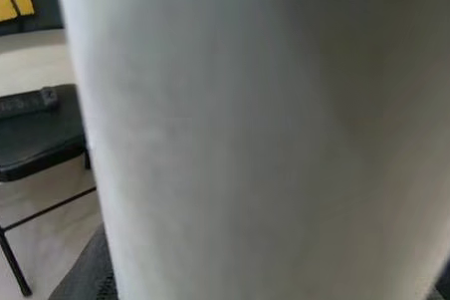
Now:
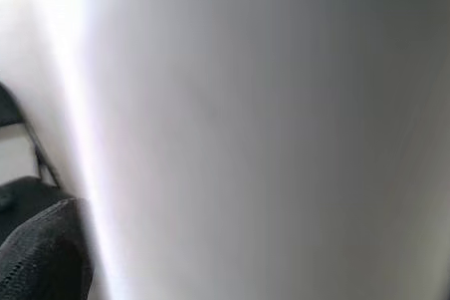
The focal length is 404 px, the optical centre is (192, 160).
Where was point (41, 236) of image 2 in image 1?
on the gripper
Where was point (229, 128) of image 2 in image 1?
out of view
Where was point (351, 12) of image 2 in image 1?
out of view
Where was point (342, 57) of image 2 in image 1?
out of view
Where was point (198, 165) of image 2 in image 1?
out of view
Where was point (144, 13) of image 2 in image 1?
out of view
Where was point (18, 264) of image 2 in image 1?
on the gripper
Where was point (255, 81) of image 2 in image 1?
out of view
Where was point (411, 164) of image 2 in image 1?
out of view
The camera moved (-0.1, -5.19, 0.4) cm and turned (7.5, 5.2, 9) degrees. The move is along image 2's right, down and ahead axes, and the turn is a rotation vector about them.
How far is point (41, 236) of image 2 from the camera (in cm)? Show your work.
Same point in image 1: it moves with the camera, so can't triangulate
Depth ~ 7.2 cm
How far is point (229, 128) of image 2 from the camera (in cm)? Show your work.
Same point in image 1: out of view, so can't triangulate
Depth ~ 5.5 cm
